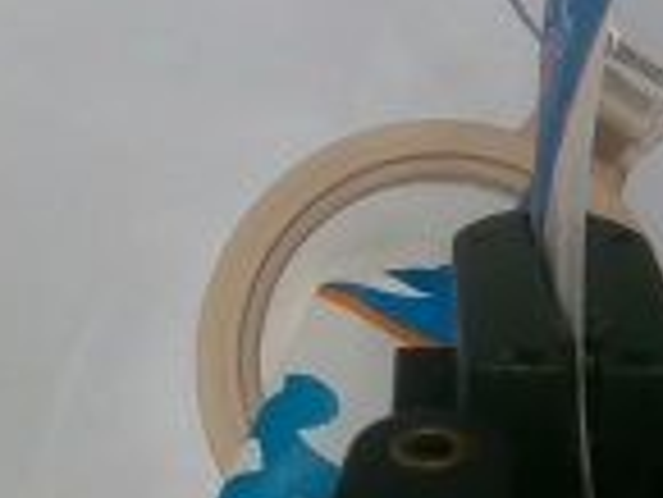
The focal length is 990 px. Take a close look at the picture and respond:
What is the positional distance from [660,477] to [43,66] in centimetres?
21.6

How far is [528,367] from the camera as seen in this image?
0.085 m

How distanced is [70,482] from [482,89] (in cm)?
14.4

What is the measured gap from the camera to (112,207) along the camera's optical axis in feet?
0.837

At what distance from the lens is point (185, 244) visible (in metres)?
0.254

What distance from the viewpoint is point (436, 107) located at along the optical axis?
10.50 inches

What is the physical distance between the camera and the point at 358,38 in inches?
10.62

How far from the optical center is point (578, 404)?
0.085m

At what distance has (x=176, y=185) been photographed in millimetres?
257

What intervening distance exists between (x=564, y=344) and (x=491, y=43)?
19.6 cm

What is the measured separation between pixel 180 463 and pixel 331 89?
0.338 feet

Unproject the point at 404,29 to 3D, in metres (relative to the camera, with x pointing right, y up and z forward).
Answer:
(0.021, 0.059, 0.271)

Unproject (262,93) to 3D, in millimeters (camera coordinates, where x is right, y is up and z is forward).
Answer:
(-16, 40, 264)

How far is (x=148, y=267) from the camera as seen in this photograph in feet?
0.827

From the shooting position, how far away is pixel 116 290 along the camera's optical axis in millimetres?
251

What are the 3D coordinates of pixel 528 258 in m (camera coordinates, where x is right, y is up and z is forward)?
(0.023, -0.001, 0.111)

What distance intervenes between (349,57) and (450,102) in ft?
0.096
